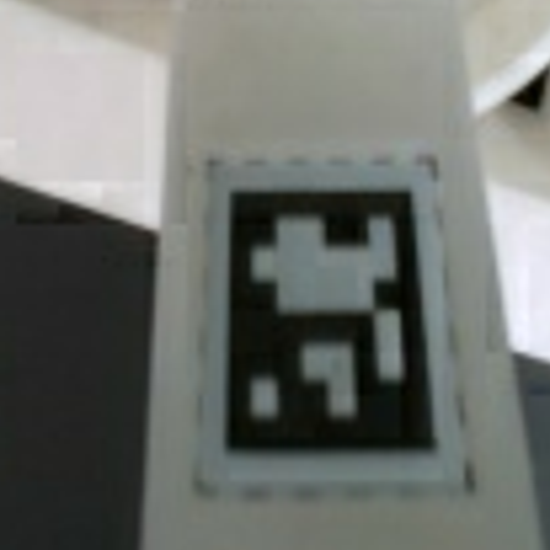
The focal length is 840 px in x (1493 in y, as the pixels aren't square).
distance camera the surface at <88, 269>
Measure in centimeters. Approximately 19.5 cm.
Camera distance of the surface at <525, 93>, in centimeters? Approximately 19.1 cm.
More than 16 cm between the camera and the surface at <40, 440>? Yes.
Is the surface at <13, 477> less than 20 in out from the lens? Yes.
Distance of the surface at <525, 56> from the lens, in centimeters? Approximately 16.3 cm.
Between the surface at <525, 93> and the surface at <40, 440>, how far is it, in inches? Approximately 4.9 in.
